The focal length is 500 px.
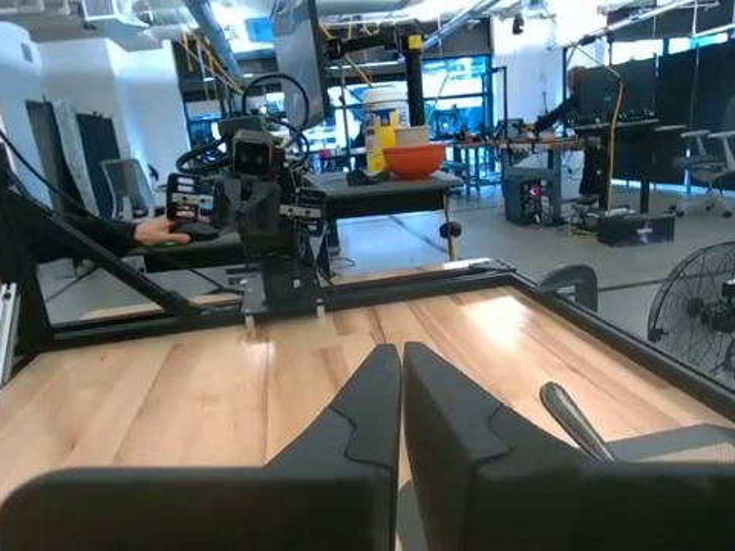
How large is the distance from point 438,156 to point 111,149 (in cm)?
484.1

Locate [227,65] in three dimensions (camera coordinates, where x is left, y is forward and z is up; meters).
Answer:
(1.405, 4.932, 2.107)

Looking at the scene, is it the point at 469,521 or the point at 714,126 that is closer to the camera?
the point at 469,521

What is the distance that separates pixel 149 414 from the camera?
1.675 ft

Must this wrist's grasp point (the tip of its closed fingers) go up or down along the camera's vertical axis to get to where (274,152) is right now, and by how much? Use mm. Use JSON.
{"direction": "up", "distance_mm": 167}

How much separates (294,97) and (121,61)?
183.33 inches

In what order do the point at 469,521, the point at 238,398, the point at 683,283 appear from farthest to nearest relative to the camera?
the point at 683,283 → the point at 238,398 → the point at 469,521

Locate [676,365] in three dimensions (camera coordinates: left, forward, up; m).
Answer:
(-0.298, 0.484, -0.087)

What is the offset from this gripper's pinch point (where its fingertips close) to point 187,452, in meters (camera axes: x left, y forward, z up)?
(0.169, 0.330, -0.139)

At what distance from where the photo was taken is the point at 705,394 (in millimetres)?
448

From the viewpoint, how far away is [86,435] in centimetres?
48.1

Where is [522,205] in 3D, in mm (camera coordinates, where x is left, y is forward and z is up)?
(-1532, 4962, 689)

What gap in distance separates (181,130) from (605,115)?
404.7 cm

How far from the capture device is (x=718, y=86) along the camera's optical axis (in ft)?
13.835

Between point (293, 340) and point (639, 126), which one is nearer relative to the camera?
point (293, 340)

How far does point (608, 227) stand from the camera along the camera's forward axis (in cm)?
405.1

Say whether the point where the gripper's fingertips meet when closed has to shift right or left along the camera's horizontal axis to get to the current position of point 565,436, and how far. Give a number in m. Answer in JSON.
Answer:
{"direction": "right", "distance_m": 0.157}

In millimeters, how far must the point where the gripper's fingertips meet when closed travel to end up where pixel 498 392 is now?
415

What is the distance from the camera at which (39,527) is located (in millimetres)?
35

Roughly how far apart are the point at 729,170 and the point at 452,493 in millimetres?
5221

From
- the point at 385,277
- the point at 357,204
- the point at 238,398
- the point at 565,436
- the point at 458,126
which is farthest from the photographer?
the point at 458,126

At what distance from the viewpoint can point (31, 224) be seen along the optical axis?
671 millimetres

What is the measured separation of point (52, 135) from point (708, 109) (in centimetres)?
583.8

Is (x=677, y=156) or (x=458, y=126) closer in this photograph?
(x=677, y=156)

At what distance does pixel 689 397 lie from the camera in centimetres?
45.7

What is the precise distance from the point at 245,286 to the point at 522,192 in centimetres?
453.1

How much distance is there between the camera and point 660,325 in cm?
185.3
